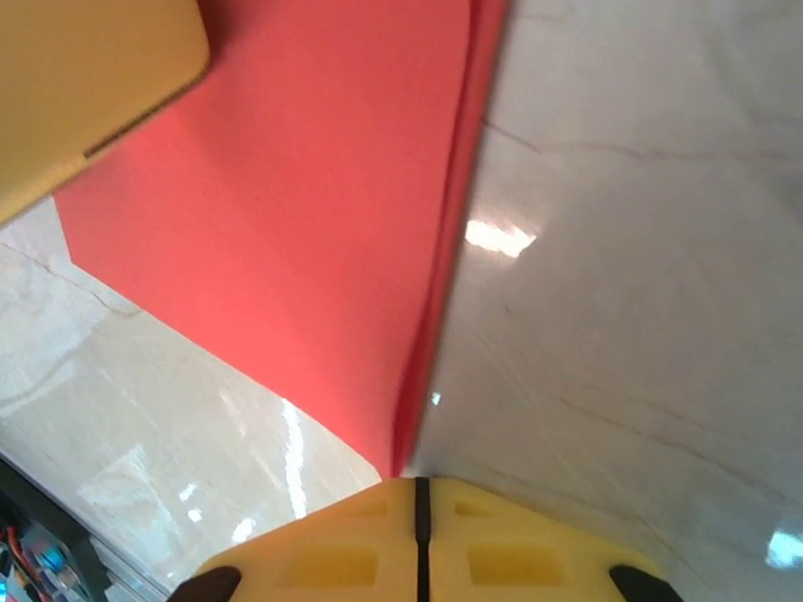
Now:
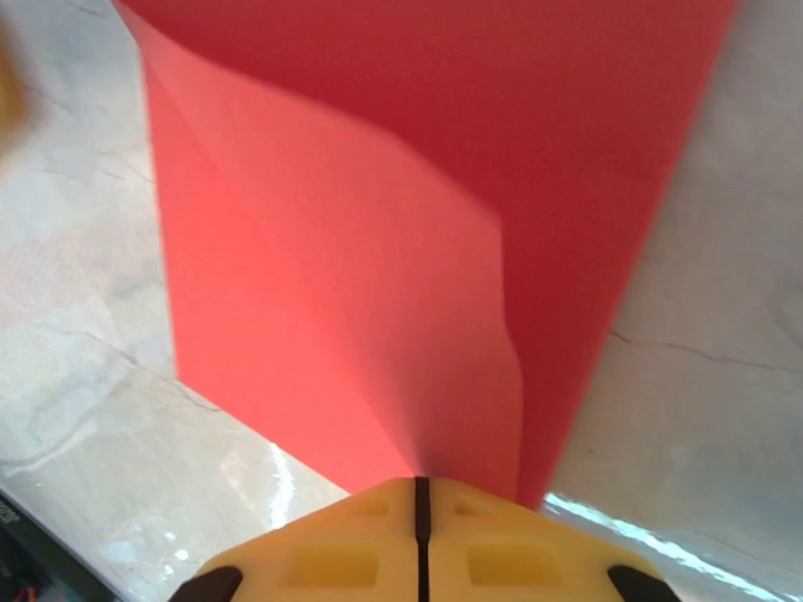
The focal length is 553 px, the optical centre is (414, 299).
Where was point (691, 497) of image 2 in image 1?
[625, 356]
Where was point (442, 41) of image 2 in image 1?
out of view
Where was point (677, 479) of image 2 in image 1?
[607, 334]
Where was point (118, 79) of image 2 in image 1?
out of view
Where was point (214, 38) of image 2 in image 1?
out of view
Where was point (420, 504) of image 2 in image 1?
on the gripper
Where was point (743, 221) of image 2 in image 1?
out of view
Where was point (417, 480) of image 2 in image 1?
on the gripper
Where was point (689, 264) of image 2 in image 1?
[604, 16]
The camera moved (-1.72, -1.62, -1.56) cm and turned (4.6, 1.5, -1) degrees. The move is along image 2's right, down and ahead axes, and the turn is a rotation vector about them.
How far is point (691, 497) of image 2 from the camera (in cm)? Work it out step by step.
In image 1: (625, 356)
Lens distortion: small
Without the rotation = (625, 356) rotated by (-4.6, -1.5, 1) degrees = (610, 404)
Parallax in y = 404 - 497 = -93 px
Pixels from centre = 404 - 299 = 105 px
Depth = (focal length * move down - pixels from centre * move ahead) / parallax = (553 * (-1.62) - 105 * (-1.56)) / (-93) = (-895.86 - (-163.8)) / (-93) = -732.06 / (-93) = 7.9 cm
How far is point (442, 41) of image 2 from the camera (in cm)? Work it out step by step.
In image 1: out of view, so can't triangulate
Estimated depth: about 6.8 cm
